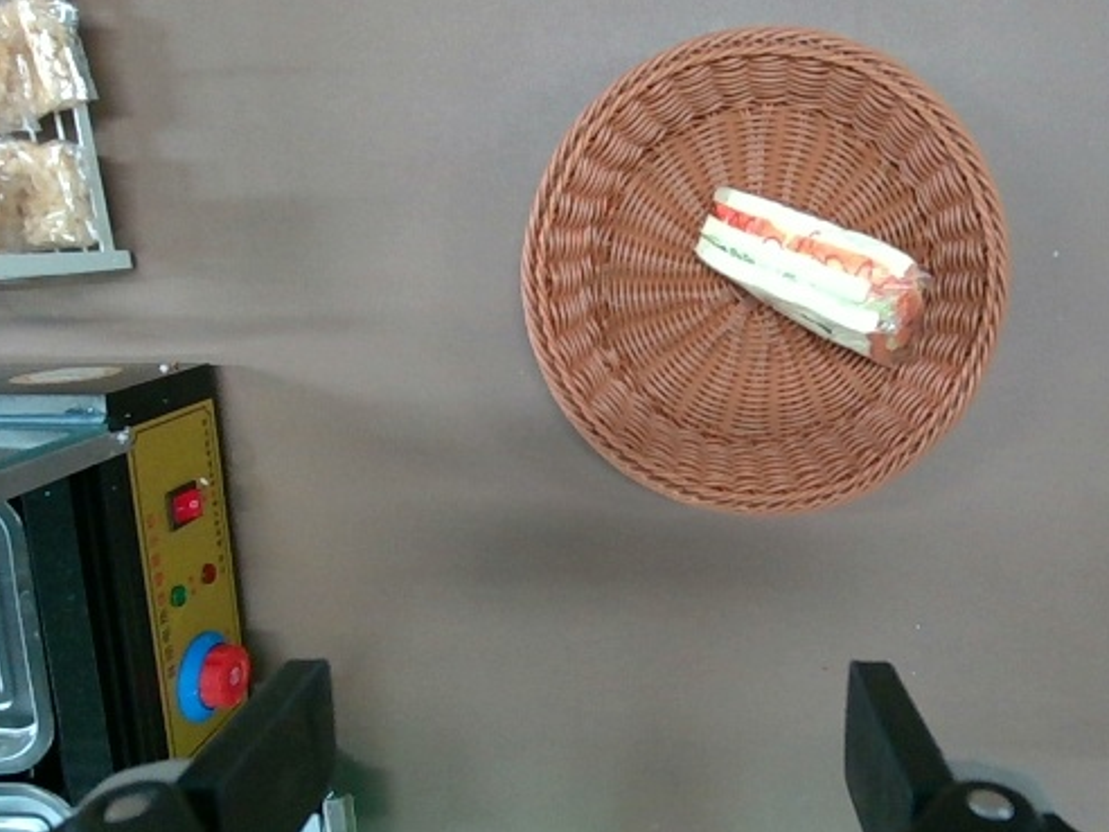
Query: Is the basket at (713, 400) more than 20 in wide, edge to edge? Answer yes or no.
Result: No
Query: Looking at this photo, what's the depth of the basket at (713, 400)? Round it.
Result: Depth: 59 cm.
